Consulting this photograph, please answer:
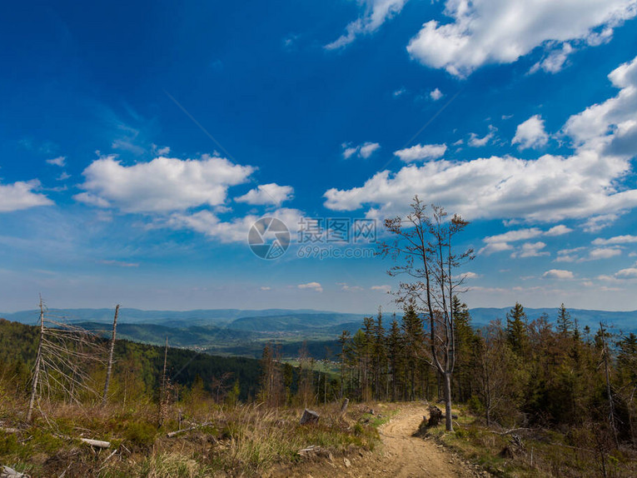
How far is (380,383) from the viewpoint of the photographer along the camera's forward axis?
46.5 meters

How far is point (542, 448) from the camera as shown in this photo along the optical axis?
13.3m

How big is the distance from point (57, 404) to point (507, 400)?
24273 mm

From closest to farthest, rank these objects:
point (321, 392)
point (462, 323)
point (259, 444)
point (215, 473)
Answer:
point (215, 473)
point (259, 444)
point (462, 323)
point (321, 392)

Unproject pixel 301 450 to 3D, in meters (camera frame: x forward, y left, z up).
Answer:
(6.84, 0.43, -5.17)

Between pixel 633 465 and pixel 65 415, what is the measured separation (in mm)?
20277

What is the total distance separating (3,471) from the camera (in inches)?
145

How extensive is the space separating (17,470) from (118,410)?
3.93 meters

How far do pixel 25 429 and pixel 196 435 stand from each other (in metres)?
3.20

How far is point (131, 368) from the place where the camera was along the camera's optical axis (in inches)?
1655

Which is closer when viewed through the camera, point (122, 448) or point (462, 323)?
point (122, 448)

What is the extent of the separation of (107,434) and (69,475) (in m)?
1.39

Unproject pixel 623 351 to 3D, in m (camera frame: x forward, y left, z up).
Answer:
(15.36, -16.13, -6.03)

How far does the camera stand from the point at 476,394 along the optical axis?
26913 mm

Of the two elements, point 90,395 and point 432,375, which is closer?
point 90,395

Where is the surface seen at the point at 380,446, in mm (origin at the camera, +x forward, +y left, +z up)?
(9453, -2065, -6964)

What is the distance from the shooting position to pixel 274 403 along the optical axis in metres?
12.2

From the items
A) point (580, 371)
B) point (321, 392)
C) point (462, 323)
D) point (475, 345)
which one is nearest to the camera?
point (580, 371)

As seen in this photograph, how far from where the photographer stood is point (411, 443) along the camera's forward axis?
1117 cm

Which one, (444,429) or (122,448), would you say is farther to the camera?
(444,429)

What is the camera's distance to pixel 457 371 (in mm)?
39211

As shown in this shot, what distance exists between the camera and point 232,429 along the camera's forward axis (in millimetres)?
7088

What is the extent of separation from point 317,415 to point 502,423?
16309 mm
